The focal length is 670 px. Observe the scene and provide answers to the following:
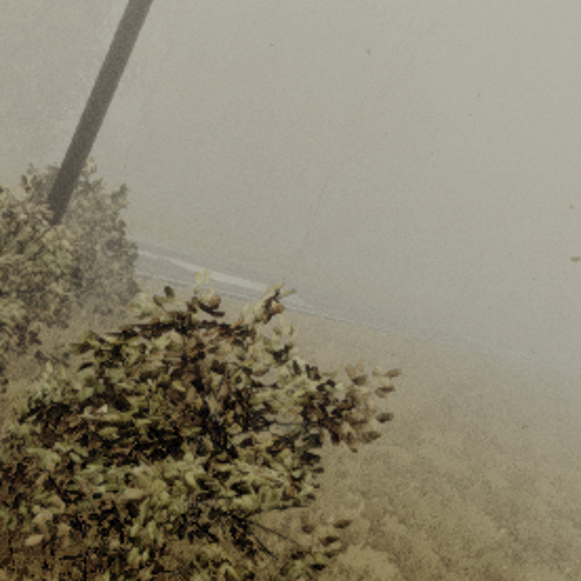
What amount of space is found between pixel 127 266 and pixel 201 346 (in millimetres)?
8247

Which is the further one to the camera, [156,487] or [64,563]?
[64,563]

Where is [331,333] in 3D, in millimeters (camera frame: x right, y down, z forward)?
(1260, 1570, 22651)

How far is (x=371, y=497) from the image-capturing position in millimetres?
10141

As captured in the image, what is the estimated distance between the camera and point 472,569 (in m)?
9.11

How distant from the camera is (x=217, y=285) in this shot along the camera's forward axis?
23.3 metres

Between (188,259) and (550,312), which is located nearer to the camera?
(188,259)

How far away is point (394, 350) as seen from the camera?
25.0 meters

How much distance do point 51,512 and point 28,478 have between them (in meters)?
0.48

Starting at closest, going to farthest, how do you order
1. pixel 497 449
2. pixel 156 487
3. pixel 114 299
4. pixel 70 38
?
1. pixel 156 487
2. pixel 114 299
3. pixel 497 449
4. pixel 70 38

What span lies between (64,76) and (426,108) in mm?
32327

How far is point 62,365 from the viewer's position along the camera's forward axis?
894 cm

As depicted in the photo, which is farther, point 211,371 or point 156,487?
point 211,371

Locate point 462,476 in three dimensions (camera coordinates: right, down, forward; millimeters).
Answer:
(3032, 3404, 12176)

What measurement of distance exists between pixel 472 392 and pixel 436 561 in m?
14.6

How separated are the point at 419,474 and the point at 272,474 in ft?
26.4

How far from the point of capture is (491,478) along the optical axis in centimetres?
1289

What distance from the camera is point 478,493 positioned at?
11.9 meters

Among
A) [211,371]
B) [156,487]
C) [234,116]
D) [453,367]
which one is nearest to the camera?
[156,487]

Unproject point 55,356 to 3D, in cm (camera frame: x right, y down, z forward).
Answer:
(-320, 92, 881)

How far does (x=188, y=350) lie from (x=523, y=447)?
16134 mm
